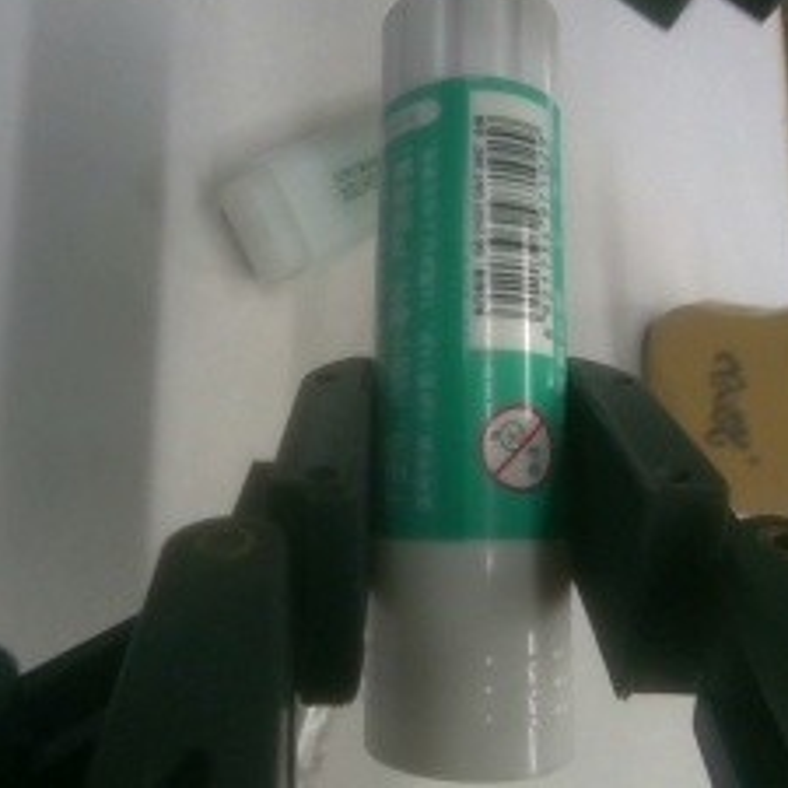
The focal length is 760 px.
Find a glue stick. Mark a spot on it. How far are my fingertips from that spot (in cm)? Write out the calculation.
Where the fingertips would meet: pixel (458, 412), depth ≈ 11.2 cm
Glue stick: pixel (467, 614), depth ≈ 7.1 cm
Forward = object depth - fingertip depth = 7.1 - 11.2 = -4.1 cm
Right of the fingertips ≈ -0.2 cm
Down from the fingertips ≈ 1.7 cm
Straight-line distance = sqrt(forward^2 + right^2 + down^2) = sqrt((-4.1)^2 + (-0.2)^2 + 1.7^2) = 4.4 cm
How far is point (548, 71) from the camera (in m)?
0.085
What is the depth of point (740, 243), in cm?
38.4
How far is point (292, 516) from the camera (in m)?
0.065
